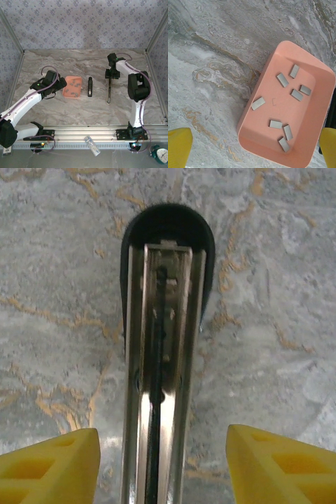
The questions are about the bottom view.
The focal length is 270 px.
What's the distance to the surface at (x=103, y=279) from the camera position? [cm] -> 10.6 cm
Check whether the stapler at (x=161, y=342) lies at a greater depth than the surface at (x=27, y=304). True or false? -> False
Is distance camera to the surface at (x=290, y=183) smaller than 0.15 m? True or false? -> True
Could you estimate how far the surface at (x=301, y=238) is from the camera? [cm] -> 10.2 cm
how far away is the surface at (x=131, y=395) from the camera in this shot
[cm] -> 9.4 cm
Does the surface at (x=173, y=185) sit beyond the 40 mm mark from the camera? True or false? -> True
